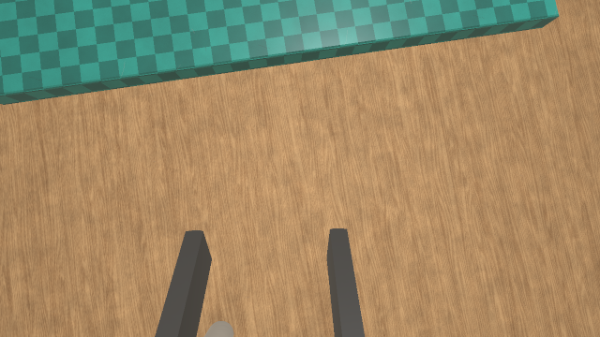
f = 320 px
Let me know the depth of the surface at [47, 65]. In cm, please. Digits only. 35.5
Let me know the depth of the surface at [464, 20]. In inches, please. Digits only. 14.8
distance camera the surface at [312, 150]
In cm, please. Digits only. 120.4
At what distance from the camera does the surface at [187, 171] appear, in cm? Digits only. 118.2
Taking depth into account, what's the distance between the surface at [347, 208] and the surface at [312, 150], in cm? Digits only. 24.9
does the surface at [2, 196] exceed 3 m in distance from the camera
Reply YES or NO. NO
